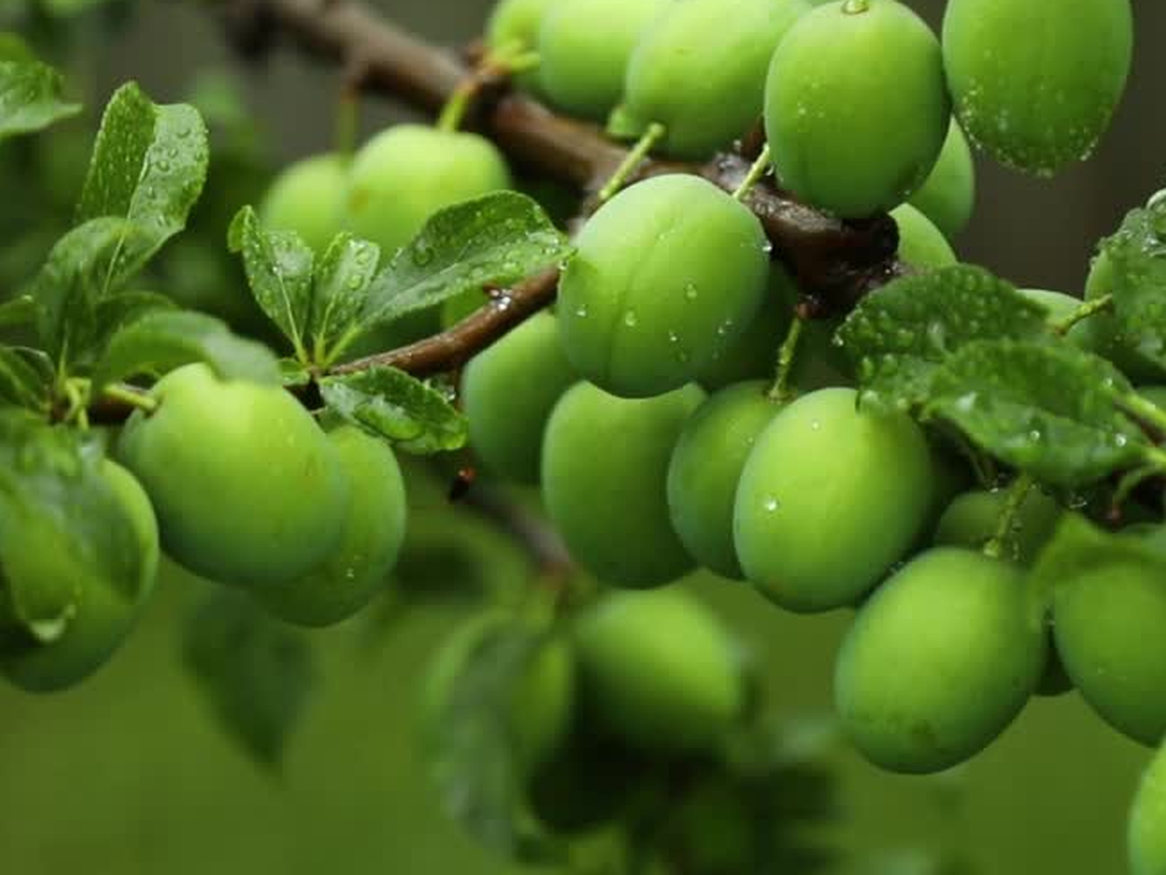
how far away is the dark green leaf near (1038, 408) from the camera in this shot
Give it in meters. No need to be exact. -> About 0.48 meters from the camera.
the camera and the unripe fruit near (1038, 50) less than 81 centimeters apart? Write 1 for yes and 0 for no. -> 1
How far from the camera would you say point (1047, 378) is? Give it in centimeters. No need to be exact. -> It's about 48 centimeters away.
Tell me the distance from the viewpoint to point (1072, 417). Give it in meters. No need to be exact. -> Close to 0.48 meters.
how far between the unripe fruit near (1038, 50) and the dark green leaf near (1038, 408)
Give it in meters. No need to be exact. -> approx 0.07 meters
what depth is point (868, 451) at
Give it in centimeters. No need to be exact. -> About 52 centimeters from the camera.
